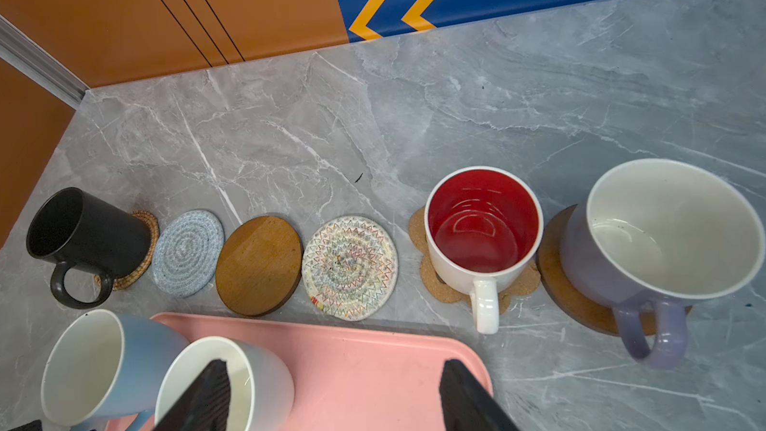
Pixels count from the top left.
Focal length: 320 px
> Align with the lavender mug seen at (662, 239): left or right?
right
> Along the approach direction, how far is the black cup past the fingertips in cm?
24.4 cm
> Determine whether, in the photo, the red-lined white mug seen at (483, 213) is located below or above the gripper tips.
above
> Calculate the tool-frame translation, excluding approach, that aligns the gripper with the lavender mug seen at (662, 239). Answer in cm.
right 26.3 cm, down 6.2 cm
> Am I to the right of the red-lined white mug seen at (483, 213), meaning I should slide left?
no
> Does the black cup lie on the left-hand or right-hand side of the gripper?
left
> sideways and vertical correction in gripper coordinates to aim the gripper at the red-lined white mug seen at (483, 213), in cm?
right 14.3 cm, down 7.1 cm
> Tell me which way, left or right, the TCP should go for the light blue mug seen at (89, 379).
left
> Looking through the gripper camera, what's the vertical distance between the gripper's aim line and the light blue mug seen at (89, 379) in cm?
down 19.9 cm
